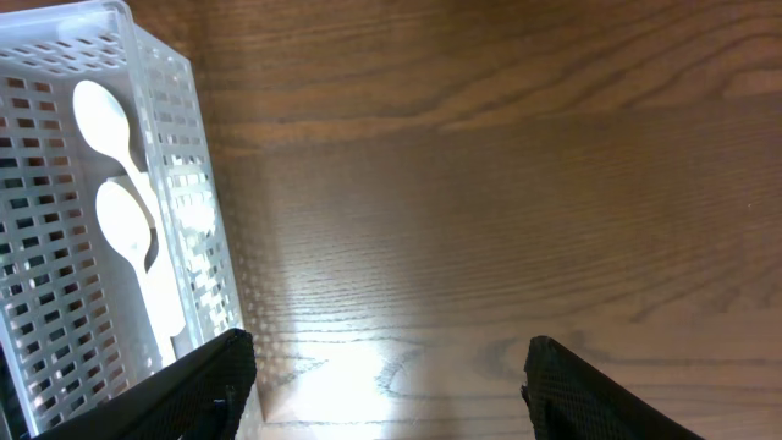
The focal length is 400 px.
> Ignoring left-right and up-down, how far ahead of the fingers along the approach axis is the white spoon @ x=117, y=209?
The white spoon @ x=117, y=209: 21 cm.
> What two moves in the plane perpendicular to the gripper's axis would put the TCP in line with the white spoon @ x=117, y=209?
It's 21 cm left and 5 cm down.
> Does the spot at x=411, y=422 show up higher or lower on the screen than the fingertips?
The spot at x=411, y=422 is lower in the image.
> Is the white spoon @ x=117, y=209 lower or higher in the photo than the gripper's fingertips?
The white spoon @ x=117, y=209 is higher in the photo.
